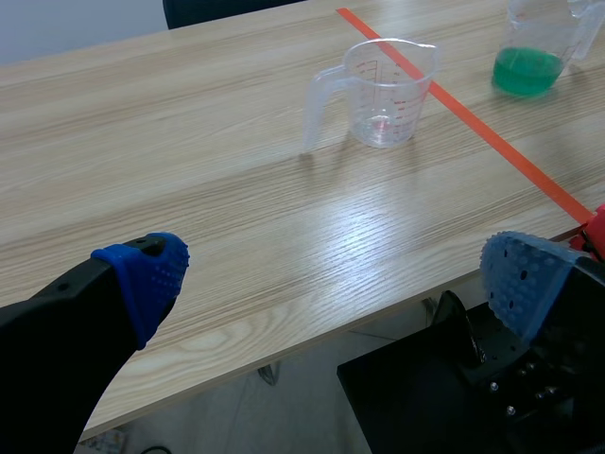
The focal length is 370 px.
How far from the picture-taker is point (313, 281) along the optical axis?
0.31 metres

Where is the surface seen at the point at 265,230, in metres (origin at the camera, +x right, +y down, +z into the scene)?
(-0.038, -0.004, 0.348)

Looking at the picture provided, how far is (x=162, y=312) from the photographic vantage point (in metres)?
0.10

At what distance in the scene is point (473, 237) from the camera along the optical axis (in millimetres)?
334

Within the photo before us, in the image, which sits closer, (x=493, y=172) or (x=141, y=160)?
(x=493, y=172)

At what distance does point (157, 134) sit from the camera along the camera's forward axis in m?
0.45

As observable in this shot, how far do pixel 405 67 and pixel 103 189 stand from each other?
1.137ft

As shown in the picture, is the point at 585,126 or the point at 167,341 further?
the point at 585,126

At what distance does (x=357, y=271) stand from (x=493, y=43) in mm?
456

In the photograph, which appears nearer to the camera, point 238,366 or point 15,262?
point 238,366

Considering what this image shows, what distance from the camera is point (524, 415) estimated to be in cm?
46.4

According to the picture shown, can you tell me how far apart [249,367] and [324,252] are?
0.12 m

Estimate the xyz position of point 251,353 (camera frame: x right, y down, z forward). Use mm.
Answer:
(-40, 89, 278)

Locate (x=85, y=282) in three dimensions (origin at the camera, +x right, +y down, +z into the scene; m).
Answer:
(-0.045, 0.010, 0.076)

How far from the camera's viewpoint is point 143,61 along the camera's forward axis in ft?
1.83

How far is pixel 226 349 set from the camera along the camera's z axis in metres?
0.28

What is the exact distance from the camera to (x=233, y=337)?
0.938ft

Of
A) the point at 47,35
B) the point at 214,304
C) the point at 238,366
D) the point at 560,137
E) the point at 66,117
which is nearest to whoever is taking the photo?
the point at 238,366

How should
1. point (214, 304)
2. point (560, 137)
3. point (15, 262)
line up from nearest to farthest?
point (214, 304) < point (15, 262) < point (560, 137)

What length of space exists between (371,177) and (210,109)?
0.760 feet

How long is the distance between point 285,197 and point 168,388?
199 millimetres

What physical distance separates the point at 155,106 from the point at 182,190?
6.72 inches

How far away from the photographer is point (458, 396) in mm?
488
